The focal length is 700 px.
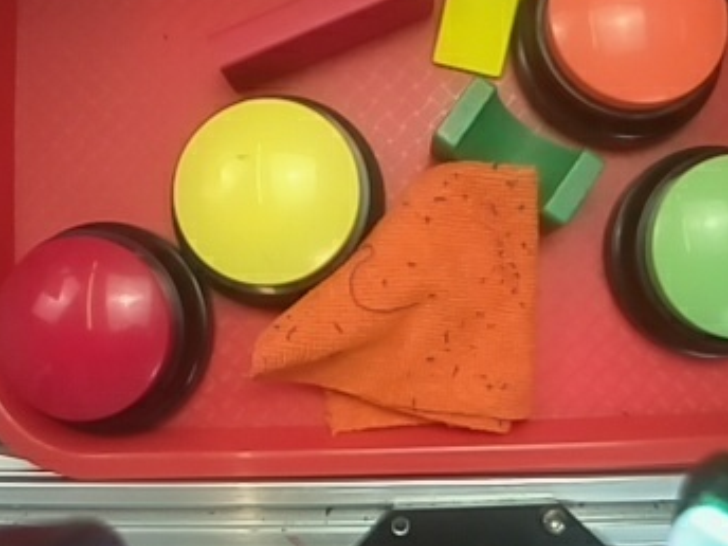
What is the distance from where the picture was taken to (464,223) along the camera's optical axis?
0.27 meters

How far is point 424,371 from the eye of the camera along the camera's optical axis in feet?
0.88

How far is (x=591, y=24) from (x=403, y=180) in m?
0.09

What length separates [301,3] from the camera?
0.27 meters

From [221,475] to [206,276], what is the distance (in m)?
0.08

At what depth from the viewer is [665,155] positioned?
0.947 ft

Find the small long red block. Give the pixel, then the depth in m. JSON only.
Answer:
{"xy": [326, 22], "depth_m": 0.273}

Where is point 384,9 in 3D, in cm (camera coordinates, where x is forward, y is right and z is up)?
(27.9, 0.8, 10.4)

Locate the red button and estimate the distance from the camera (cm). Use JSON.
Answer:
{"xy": [94, 326], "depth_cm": 26.2}

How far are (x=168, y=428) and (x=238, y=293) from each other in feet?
0.21

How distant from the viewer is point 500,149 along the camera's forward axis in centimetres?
27.5

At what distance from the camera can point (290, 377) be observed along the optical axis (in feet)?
0.87

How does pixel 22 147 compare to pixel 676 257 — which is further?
pixel 22 147

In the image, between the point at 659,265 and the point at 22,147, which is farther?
the point at 22,147

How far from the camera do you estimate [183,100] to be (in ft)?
0.99

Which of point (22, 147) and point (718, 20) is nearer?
point (718, 20)

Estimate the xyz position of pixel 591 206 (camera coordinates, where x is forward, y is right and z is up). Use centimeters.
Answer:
(28.8, 9.5, 2.8)

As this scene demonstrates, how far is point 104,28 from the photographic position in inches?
12.06

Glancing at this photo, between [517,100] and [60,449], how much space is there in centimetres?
23.5
